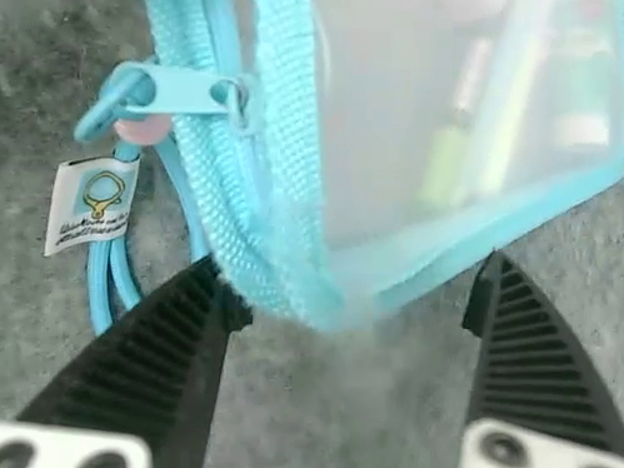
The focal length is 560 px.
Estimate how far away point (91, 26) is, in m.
0.184
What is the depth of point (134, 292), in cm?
18.5
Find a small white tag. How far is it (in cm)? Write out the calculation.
Position in the image: (94, 190)
Endpoints: (52, 202), (128, 213)
Apparent size = √((128 - 52)² + (213 - 202)²) = 77 px
True size ≈ 2.3 cm
Depth = focal length × true size / apparent size = 560 × 2.3 / 77 = 16.7 cm
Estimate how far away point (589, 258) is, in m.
0.245
